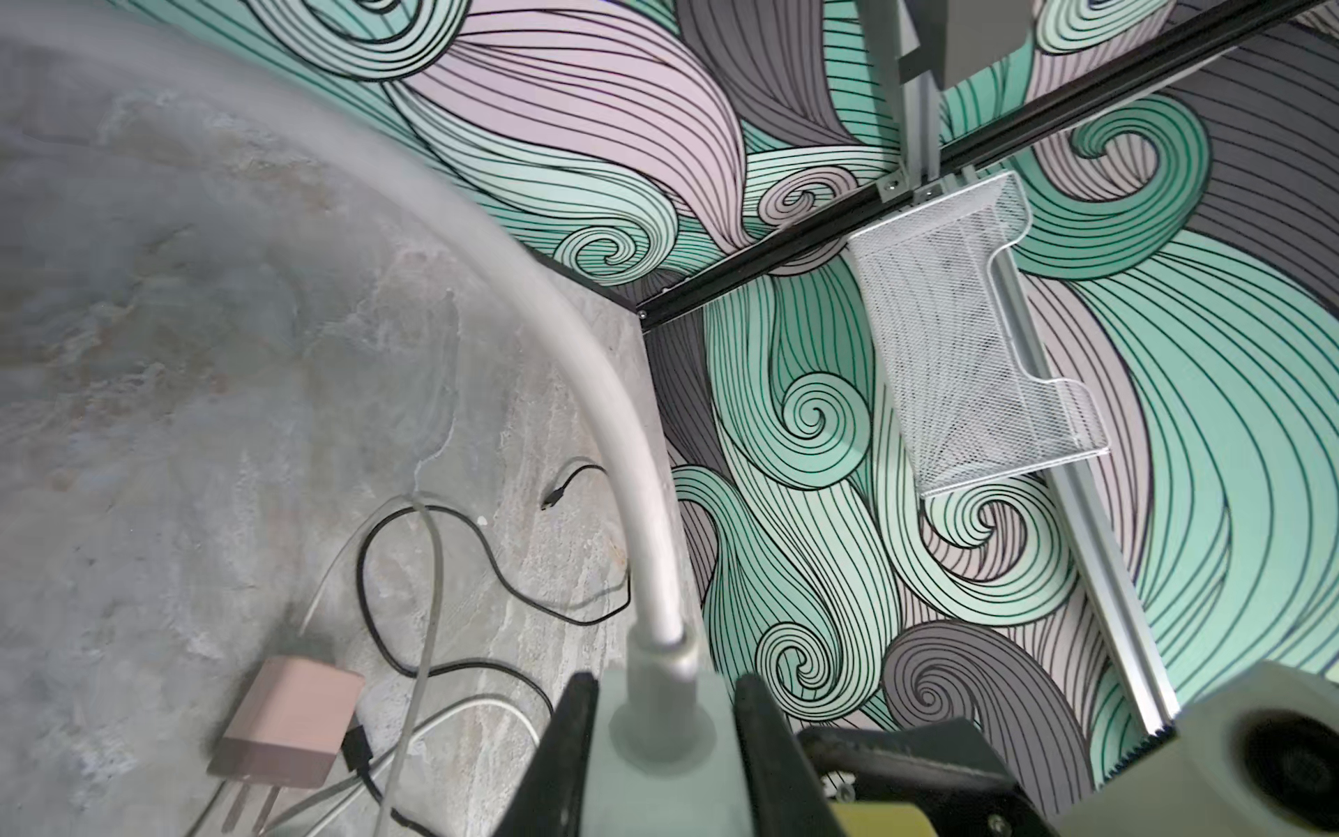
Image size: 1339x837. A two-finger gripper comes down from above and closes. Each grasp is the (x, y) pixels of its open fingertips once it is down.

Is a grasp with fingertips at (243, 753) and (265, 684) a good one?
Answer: No

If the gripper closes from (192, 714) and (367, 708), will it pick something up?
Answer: Yes

